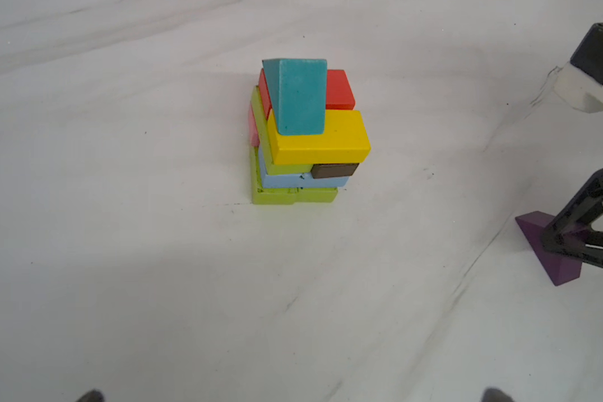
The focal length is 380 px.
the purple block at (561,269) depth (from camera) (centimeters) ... 29.1
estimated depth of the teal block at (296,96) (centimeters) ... 22.1
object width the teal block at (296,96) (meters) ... 0.033
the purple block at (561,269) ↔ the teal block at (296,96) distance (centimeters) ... 24.3
